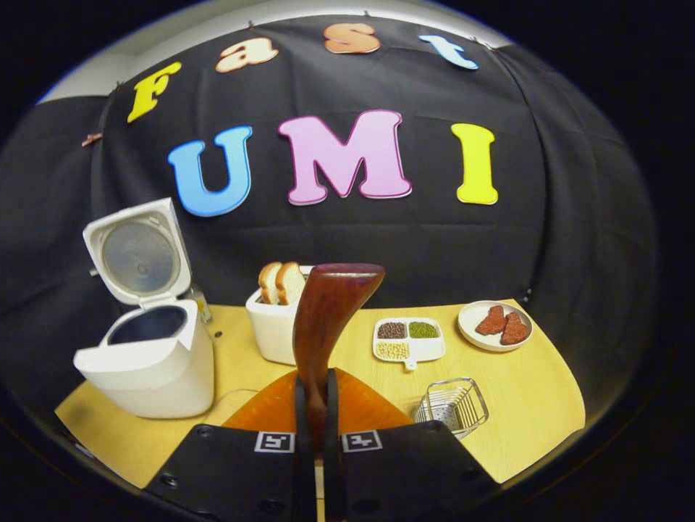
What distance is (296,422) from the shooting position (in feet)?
0.237

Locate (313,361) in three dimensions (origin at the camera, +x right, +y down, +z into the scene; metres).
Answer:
(-0.014, 0.053, 0.099)

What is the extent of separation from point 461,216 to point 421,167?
0.671 ft

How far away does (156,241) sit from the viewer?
1.196 ft

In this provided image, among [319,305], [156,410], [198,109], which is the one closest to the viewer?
[319,305]

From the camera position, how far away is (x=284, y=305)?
0.392 m

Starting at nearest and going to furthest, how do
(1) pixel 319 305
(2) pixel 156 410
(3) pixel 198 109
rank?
1. (1) pixel 319 305
2. (2) pixel 156 410
3. (3) pixel 198 109

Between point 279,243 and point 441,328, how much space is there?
53.3 centimetres

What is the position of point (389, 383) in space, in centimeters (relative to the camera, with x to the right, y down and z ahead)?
(8.3, 24.4, 35.9)

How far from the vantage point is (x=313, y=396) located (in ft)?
0.337

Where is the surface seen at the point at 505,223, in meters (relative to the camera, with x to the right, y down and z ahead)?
(0.541, -0.143, 0.645)

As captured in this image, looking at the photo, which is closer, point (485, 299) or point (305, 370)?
point (305, 370)

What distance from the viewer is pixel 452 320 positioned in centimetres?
51.6

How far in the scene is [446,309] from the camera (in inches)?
22.42

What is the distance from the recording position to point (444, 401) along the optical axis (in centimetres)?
27.6

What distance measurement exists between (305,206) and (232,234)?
267 millimetres

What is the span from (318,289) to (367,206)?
23.50 inches

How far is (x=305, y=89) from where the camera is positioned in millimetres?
525

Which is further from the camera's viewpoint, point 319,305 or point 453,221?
point 453,221

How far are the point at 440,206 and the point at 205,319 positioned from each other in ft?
2.590

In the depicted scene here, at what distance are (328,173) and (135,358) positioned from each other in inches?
25.97

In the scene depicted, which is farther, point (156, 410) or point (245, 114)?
point (245, 114)

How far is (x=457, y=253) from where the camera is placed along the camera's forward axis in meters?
0.682
